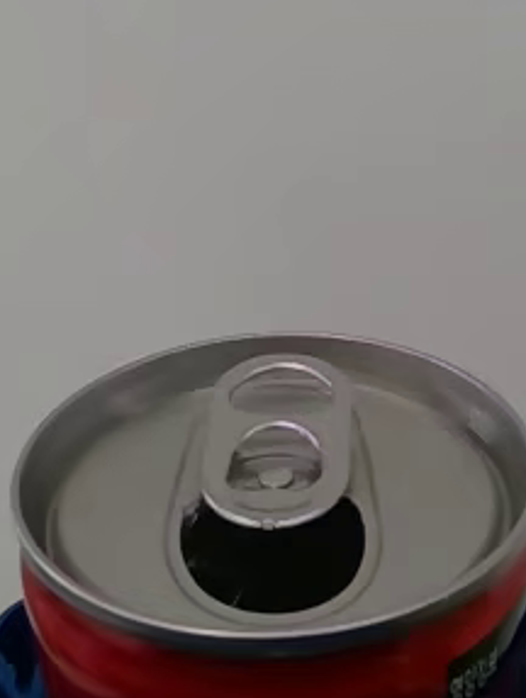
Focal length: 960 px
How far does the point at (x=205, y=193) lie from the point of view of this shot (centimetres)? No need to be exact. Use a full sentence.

The distance between the lens and the point at (x=205, y=193) is 25cm.

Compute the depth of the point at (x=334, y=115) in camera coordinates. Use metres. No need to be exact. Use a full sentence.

In camera coordinates, the point at (x=334, y=115) has a depth of 0.22m.

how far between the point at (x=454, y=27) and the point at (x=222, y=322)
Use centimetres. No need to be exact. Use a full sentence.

The distance from the point at (x=454, y=27) to the point at (x=222, y=322) is 10cm.

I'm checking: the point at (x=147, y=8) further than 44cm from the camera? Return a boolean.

False

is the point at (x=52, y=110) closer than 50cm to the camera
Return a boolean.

True

